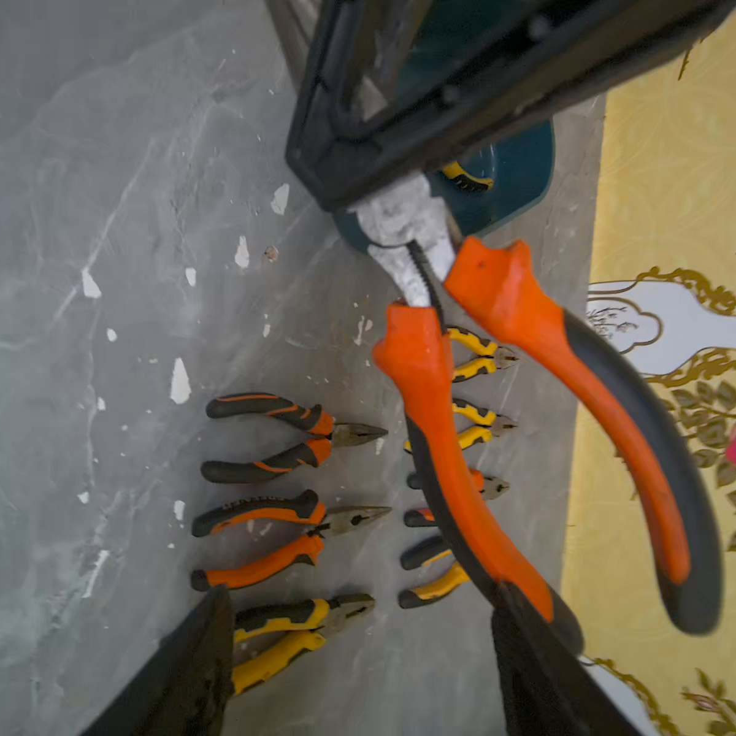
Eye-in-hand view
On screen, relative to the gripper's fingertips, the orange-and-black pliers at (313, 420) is higher.
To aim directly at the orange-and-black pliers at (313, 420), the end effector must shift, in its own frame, down.
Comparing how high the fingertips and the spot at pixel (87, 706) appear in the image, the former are higher.
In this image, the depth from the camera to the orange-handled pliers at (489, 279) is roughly 4 inches.
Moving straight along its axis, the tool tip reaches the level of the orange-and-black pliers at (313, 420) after 8 inches.
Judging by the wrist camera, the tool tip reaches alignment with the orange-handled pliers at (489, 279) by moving up.
